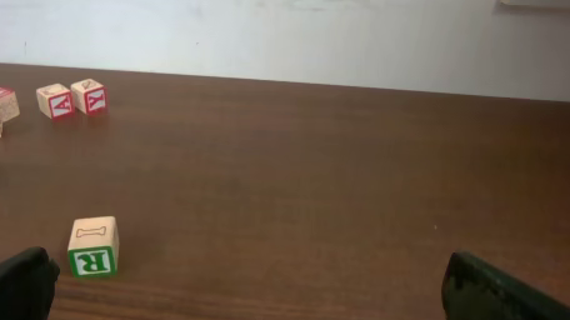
If I pad the canvas so the pale-wood lettered cube seen at (93, 249) ends up centred, which side needs the extra padding, left or right?
left
If you ran np.fliplr on the photo, which side would the pale-wood lettered cube seen at (93, 249) appear on, right or left?
right
